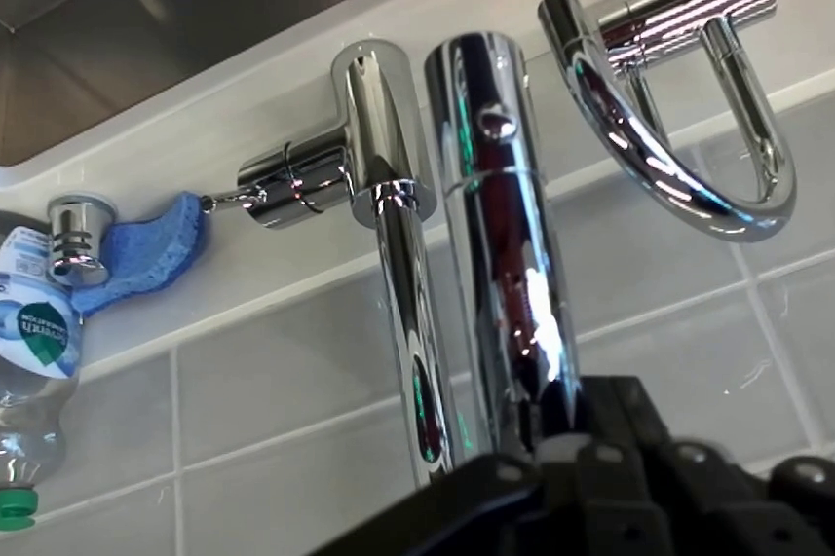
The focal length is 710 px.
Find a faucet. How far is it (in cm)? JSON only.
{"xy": [509, 266], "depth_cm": 17.3}
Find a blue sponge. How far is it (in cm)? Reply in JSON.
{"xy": [149, 249], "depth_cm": 54.4}
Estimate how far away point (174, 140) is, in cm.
50.4
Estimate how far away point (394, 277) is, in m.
0.417
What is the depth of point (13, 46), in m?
0.566
